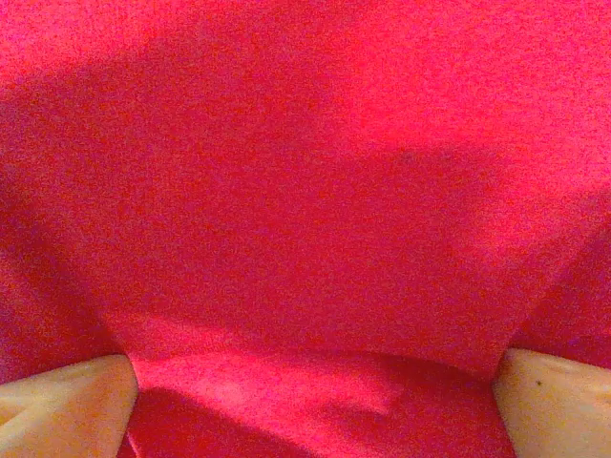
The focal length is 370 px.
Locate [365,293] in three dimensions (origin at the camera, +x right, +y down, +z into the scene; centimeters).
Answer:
(1.4, 1.6, 9.0)

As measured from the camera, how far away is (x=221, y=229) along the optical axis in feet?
0.282

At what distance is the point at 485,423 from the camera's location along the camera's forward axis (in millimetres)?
90

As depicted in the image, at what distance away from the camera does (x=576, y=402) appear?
6.7 centimetres

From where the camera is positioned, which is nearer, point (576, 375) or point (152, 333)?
point (576, 375)

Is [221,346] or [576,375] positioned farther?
[221,346]

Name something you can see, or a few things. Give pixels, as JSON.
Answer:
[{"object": "red shirt", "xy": [305, 191]}]

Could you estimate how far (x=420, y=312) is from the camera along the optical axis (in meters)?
0.091

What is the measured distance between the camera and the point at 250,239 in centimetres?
8.7

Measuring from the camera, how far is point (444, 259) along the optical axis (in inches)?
3.45

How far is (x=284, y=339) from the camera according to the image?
94 millimetres

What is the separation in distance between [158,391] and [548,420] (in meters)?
0.088

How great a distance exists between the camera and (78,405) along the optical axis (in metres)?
0.073

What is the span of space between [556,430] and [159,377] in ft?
0.290

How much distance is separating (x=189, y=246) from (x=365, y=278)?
4.2 cm

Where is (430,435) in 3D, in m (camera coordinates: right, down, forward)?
(0.030, 0.050, 0.090)

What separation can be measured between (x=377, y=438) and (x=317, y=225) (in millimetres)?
54
